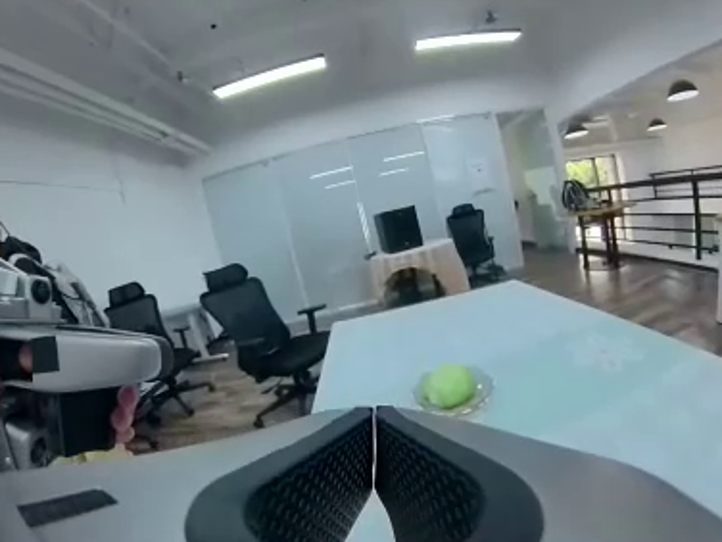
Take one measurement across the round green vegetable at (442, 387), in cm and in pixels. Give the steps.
Physical size: about 10.1 cm
Endpoints: (423, 387), (475, 387)
Size in the image = 475 - 423 = 52 px
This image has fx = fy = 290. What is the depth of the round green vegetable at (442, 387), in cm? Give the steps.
Distance from the camera = focal length * physical size / size in the image = 290 * 10.1 / 52 = 56.3 cm
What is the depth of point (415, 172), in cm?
391.1
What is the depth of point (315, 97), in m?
3.70
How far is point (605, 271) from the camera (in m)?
2.98
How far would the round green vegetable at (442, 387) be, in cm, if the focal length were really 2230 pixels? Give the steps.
Distance from the camera = focal length * physical size / size in the image = 2230 * 10.1 / 52 = 433.1 cm
